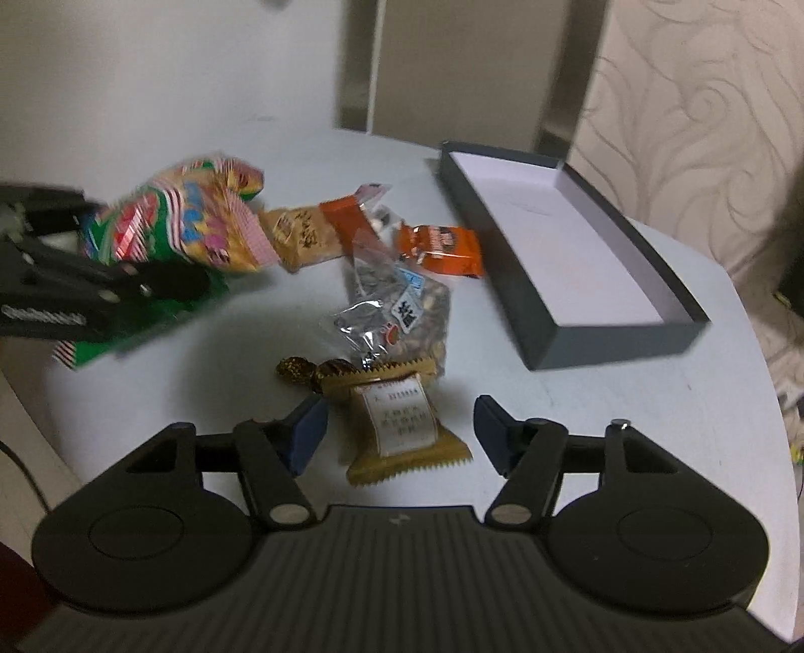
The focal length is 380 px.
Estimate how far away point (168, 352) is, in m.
0.203
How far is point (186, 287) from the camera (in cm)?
16.3
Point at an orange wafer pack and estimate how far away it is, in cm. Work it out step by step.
Position in the image: (442, 250)
Edge pixels: (396, 245), (480, 253)
Size in pixels = √((480 - 396)² + (253 - 245)²) = 84 px
Actual size ≈ 6.5 cm
Depth = focal length · actual size / size in pixels = 380 · 6.5 / 84 = 29.4 cm
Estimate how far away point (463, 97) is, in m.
0.499
